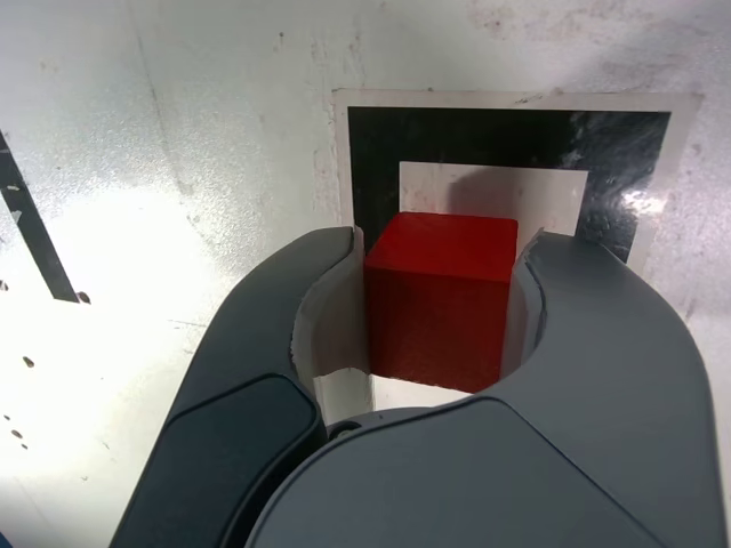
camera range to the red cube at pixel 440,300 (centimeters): 11.1
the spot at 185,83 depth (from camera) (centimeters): 16.5
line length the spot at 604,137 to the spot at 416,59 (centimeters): 6.2
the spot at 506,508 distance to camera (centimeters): 5.0
